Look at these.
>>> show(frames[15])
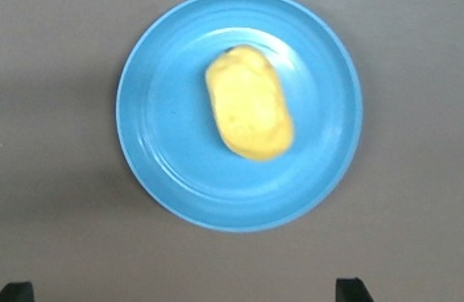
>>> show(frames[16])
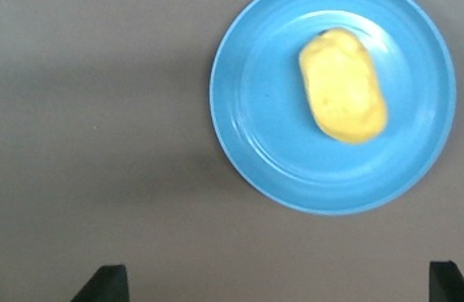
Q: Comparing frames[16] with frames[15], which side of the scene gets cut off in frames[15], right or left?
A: left
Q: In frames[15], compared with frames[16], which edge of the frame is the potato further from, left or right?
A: right
